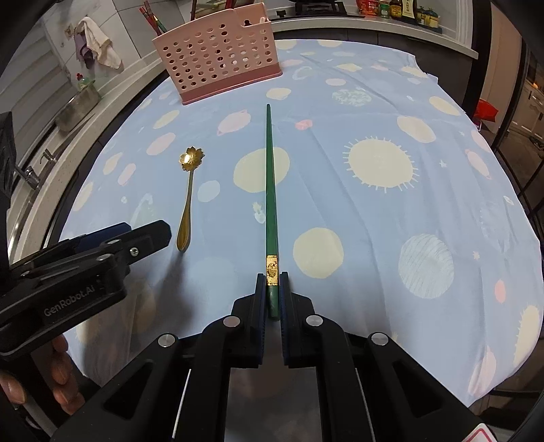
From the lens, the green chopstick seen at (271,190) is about 164 millimetres away.
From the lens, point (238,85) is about 291 millimetres away.
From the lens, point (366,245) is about 130 millimetres away.
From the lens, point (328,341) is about 65 millimetres away.
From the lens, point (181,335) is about 124 millimetres away.
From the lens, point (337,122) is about 196 millimetres away.
